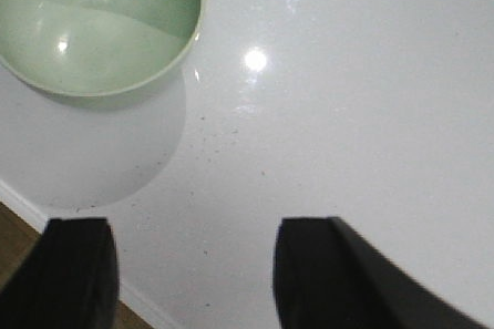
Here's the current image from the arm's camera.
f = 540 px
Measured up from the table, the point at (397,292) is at 24.1 cm.
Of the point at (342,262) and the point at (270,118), the point at (270,118) is lower.
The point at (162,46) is 1.8 cm above the table.
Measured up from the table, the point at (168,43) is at 2.0 cm.
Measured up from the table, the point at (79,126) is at 0.0 cm.
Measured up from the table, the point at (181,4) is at 4.2 cm.
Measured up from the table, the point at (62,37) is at 1.8 cm.
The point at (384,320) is 24.2 cm above the table.
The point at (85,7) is 2.0 cm above the table.
